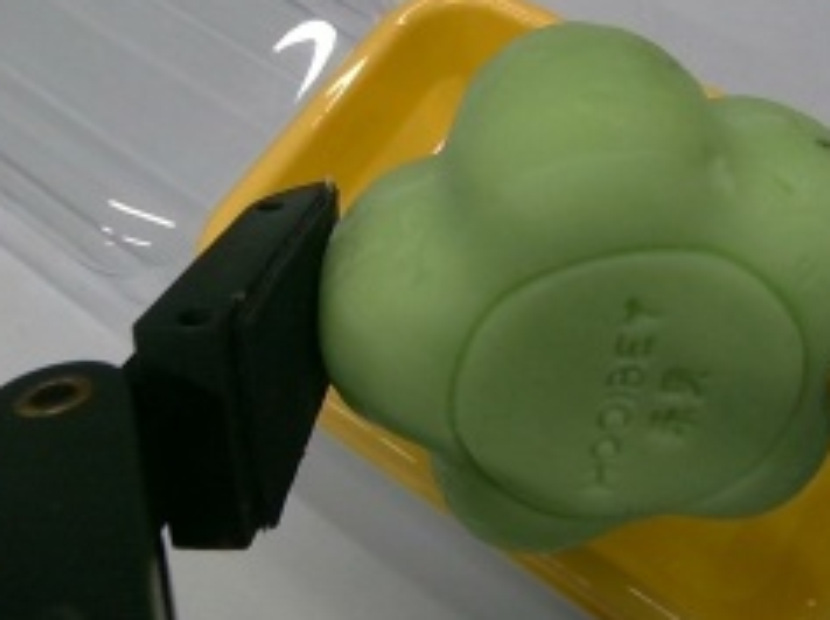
Which way should the green flower-shaped soap slide to get farther from the centre of the photo, left or right?
Answer:
Right.
Would the green flower-shaped soap survive a crop that discards the left half of the image?
Answer:
Yes.
